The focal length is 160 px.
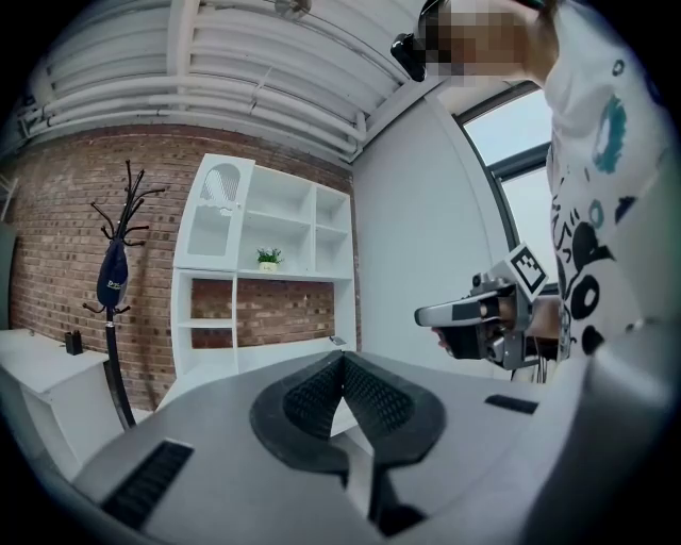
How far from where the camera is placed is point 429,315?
178 millimetres

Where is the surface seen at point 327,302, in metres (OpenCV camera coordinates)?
(-0.106, 0.261, 1.288)

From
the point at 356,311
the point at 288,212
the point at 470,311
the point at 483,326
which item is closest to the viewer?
the point at 470,311

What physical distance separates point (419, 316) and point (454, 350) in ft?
0.301

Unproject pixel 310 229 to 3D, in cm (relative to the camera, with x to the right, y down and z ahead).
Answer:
(-18.7, -26.0, 97.6)

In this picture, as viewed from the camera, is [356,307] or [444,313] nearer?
[444,313]

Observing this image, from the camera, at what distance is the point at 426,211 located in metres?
0.979

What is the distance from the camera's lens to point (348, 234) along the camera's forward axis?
113.8 centimetres

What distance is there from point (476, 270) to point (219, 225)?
1.339 meters

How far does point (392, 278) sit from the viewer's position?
1190 mm

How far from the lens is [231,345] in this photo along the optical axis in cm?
85.3

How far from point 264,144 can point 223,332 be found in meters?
1.601

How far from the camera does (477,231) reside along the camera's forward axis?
2.334 feet

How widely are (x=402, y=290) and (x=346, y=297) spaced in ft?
1.341

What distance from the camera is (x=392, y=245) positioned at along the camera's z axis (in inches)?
47.66

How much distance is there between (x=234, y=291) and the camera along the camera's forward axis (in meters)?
0.678
